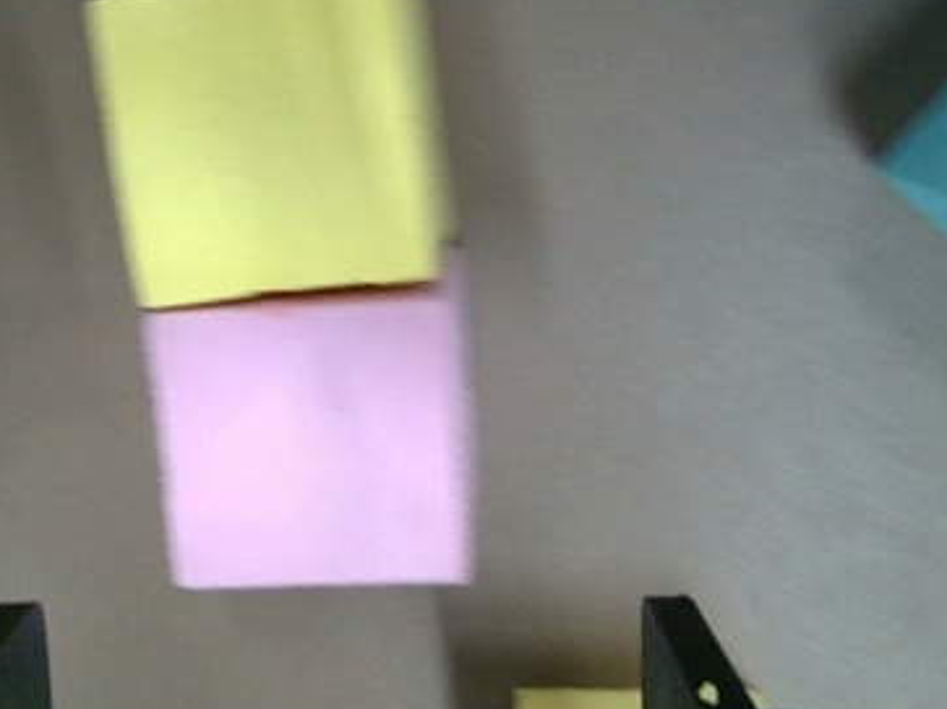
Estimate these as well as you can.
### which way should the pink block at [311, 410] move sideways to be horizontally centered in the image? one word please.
Right.

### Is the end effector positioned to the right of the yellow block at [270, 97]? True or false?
True.

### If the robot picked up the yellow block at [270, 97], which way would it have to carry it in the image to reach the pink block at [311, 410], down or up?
Down.

